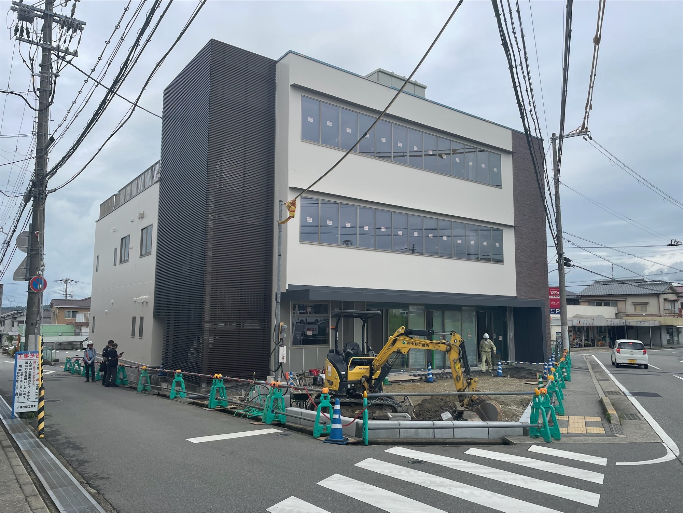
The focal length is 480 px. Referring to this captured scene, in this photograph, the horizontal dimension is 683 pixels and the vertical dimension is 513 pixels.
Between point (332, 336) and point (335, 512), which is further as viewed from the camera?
point (332, 336)

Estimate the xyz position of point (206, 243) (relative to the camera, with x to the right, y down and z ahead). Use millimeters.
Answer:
(-4791, -447, 17078)

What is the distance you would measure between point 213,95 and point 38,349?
10.5m

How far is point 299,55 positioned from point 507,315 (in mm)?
17815

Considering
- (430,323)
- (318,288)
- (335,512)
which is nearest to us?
(335,512)

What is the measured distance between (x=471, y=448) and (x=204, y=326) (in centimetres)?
1048

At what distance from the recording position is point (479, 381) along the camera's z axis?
20578mm

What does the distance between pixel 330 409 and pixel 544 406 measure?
440cm

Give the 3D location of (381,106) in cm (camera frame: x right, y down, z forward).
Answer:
(171, -643, 2069)

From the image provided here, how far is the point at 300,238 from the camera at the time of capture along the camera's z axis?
58.6 feet

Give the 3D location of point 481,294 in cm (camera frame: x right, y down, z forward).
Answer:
(698, 187, 2405)

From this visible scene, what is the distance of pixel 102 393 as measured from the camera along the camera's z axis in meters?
17.2

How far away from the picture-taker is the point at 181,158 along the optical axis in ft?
65.9

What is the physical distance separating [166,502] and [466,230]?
20290 mm

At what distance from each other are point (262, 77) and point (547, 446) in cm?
1618

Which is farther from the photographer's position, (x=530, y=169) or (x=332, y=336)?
(x=530, y=169)

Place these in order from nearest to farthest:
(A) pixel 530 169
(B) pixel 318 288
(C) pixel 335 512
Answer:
(C) pixel 335 512
(B) pixel 318 288
(A) pixel 530 169

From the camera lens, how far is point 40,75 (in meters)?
14.9

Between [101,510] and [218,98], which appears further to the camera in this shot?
[218,98]

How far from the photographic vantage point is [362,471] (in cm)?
723

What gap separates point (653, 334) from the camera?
57312 mm

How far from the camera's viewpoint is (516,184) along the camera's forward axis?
26.6m

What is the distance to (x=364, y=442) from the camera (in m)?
9.35
